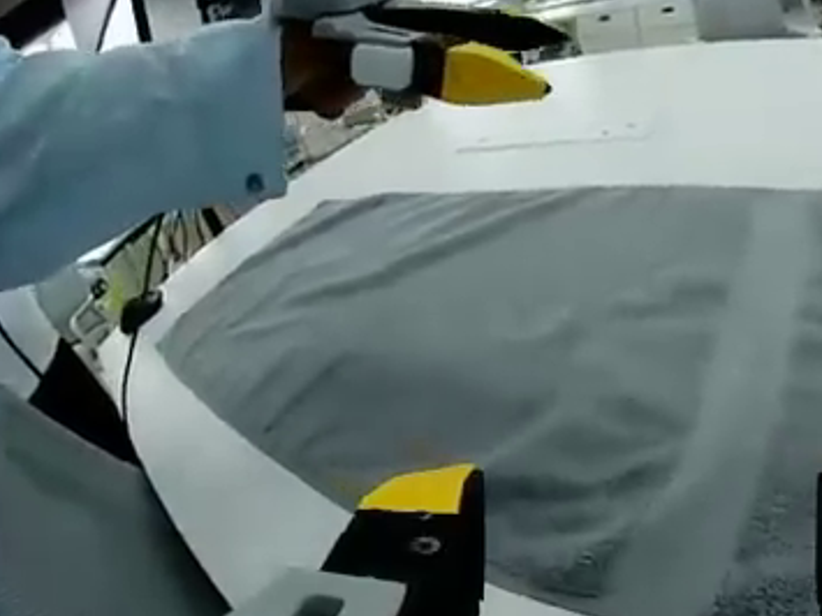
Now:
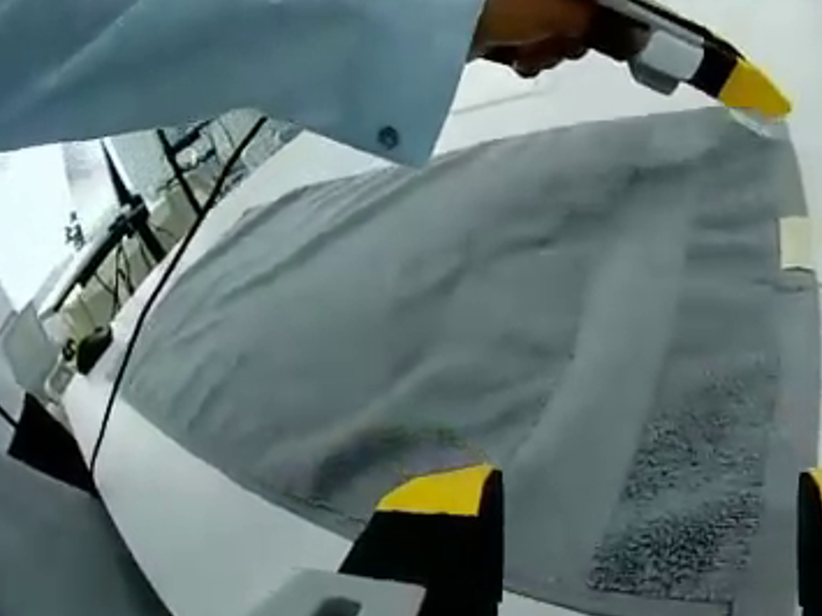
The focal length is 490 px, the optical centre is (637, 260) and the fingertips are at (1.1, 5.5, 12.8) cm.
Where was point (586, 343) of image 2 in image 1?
[705, 418]
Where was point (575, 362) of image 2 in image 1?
[695, 434]
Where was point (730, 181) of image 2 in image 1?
out of view
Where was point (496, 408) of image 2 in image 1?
[621, 469]
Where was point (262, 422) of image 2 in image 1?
[357, 443]
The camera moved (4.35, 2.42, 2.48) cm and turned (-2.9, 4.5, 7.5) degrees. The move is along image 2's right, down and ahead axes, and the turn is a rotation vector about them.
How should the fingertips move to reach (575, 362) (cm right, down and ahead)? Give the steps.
Match in image 1: (695, 434)
Lens distortion: small
Without the rotation = (695, 434) rotated by (2.9, -4.5, -7.5) degrees = (676, 399)
Shift in x = 676 - 575 = 101 px
Pixels from centre = 676 - 637 = 39 px
Depth = (focal length × move right - pixels from centre × move ahead) / shift = (490 × 4.35 - 39 × 2.48) / 101 = (2131.5 - 96.72) / 101 = 2034.78 / 101 = 20.1 cm
Right of the camera = (x - centre x) × depth / focal length = (575 - 637) × 20.1 / 490 = -2.5 cm
Down from the camera = (y - centre y) × depth / focal length = (362 - 260) × 20.1 / 490 = 4.2 cm
From the fingertips = (right, down, depth) - fingertips = (-2.5, 4.2, 20.1) - (1.1, 5.5, 12.8) = (-3.6, -1.3, 7.3) cm
Between the fingers? no
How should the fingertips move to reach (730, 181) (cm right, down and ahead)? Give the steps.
Match in image 1: out of view, so can't triangulate
Depth by eye ≈ 26.8 cm
Right of the camera = (x - centre x) × depth / focal length = (730 - 637) × 26.8 / 490 = 5.1 cm
Down from the camera = (y - centre y) × depth / focal length = (181 - 260) × 26.8 / 490 = -4.3 cm
From the fingertips = (right, down, depth) - fingertips = (5.1, -4.3, 26.8) - (1.1, 5.5, 12.8) = (4.0, -9.8, 14.0) cm
Between the fingers? no
